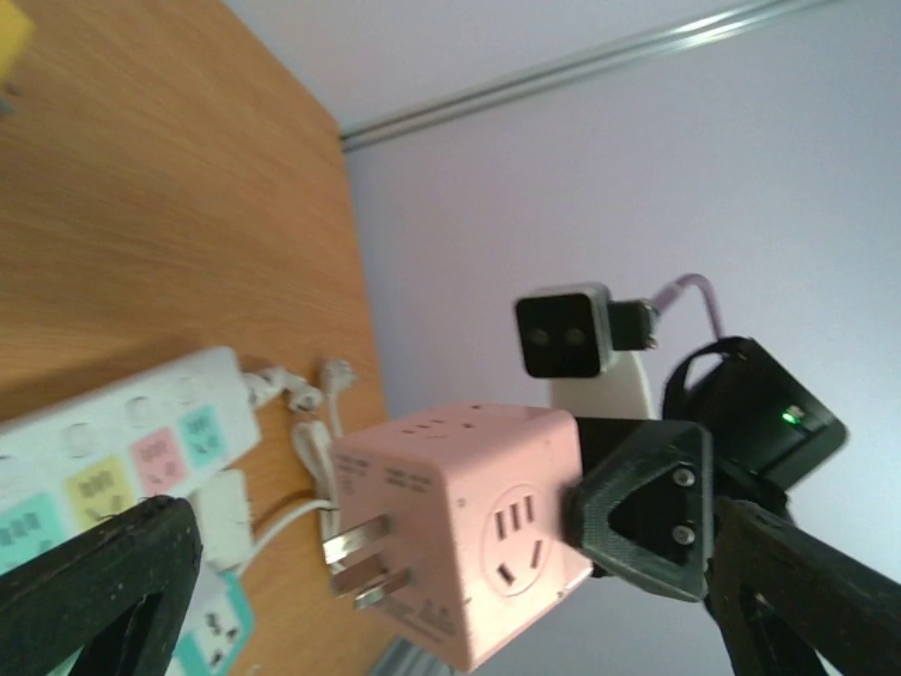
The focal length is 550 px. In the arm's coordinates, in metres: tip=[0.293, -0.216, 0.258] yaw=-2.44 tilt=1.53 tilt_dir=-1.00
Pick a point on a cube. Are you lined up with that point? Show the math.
Cube: at (472, 541)
Going straight down, the gripper lands: left of the image
Offset right in the image ≈ 0.044 m
Offset up in the image ≈ 0.029 m
Image right, in the arm's axes = (cos(yaw), sin(yaw)) = (cos(-2.44), sin(-2.44)) = (-0.764, -0.645)
Image up, in the arm's axes = (-sin(yaw), cos(yaw)) = (0.645, -0.764)
Move = offset right × image right + offset up × image up = 0.044 × (-0.764, -0.645) + 0.029 × (0.645, -0.764) = (-0.015, -0.051) m
Target = tip + move = (0.293, -0.216) + (-0.015, -0.051) = (0.278, -0.267) m
Distance to move = √((-0.015)² + (-0.051)²) = 0.053 m
Lined up (within 0.02 m)? 0.053 ≥ 0.02, so no
